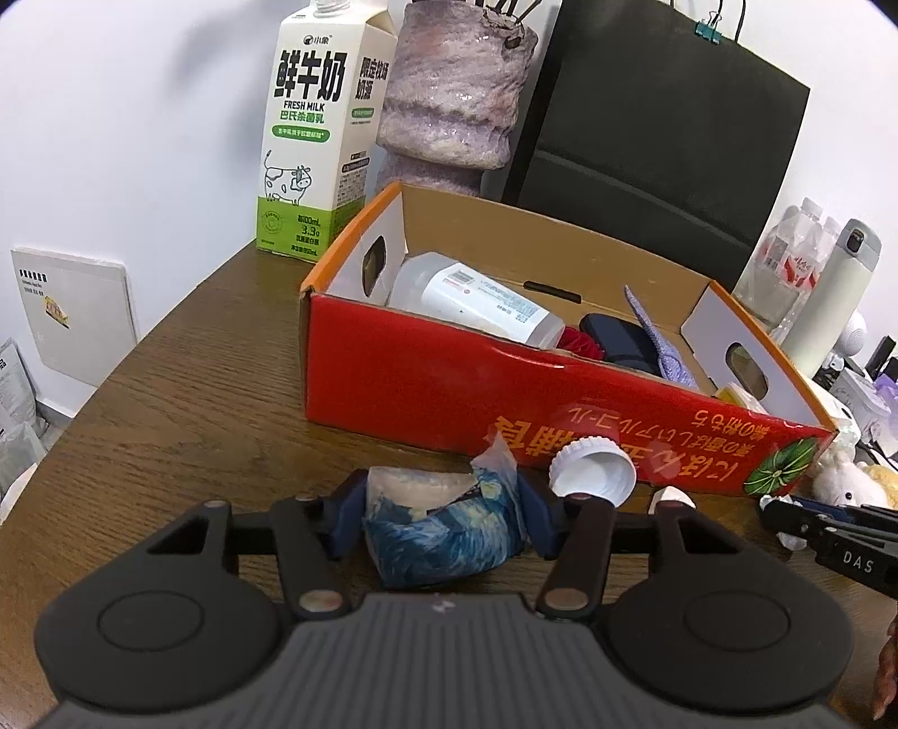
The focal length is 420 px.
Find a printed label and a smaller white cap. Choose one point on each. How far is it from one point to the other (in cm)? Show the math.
Printed label: at (459, 294), depth ≈ 19.4 cm
Smaller white cap: at (594, 466), depth ≈ 17.8 cm
Difference in the image plane ≈ 10.0 cm
Depth difference = 19.4 - 17.8 = 1.6 cm
Total distance = √(difference in the image plane² + depth difference²) = √(10.0² + 1.6²) = 10.1 cm
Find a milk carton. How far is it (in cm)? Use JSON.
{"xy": [335, 46], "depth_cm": 22.0}
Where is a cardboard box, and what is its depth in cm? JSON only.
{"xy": [385, 373], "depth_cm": 17.0}
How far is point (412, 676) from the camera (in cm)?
4.3
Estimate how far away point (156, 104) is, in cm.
38.2
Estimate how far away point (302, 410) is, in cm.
20.3
